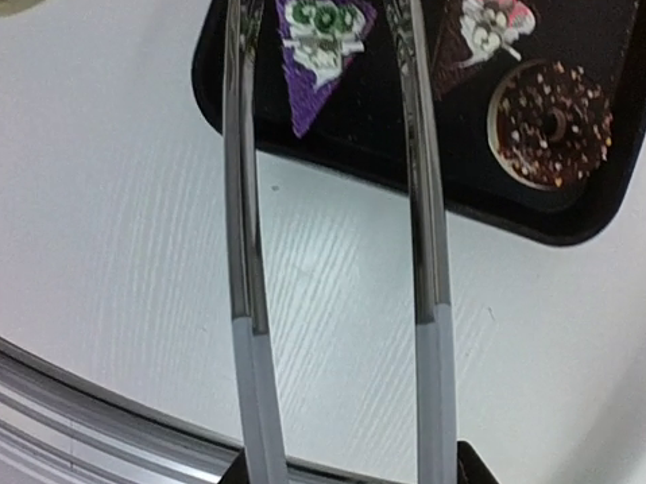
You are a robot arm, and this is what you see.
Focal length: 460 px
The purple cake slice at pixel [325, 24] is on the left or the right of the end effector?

left

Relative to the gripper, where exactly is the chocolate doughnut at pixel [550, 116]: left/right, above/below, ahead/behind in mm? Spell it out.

one hundred two millimetres right, forty-three millimetres up, one hundred sixty-four millimetres forward

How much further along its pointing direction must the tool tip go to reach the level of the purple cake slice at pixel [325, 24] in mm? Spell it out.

one hundred fifty-seven millimetres

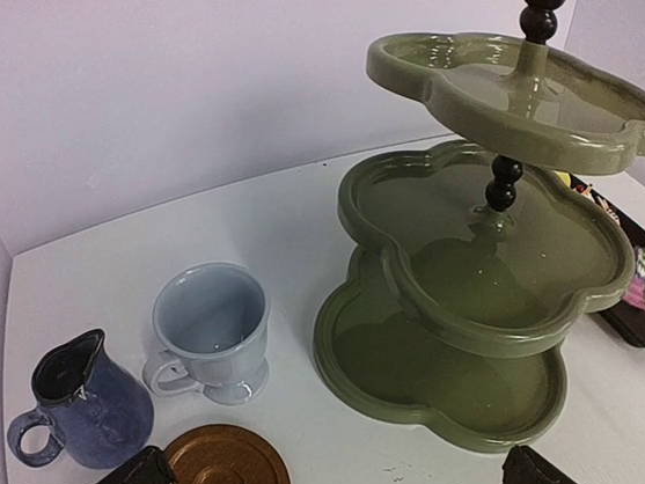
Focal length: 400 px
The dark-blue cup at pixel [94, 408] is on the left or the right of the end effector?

left

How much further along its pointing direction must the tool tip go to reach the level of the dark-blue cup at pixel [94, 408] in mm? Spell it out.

one hundred eight millimetres

